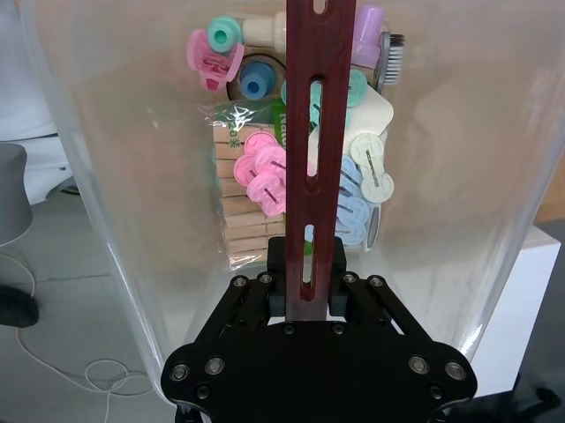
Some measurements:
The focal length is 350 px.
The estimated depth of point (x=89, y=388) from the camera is 121.3cm.
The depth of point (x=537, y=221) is 45.2cm.
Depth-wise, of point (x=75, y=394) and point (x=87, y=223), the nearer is point (x=87, y=223).
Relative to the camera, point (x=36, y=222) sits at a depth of 89.2cm.
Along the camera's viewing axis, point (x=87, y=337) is 110.2cm out.
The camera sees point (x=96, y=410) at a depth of 127.4cm.
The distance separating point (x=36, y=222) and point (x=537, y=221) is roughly 106.7cm.
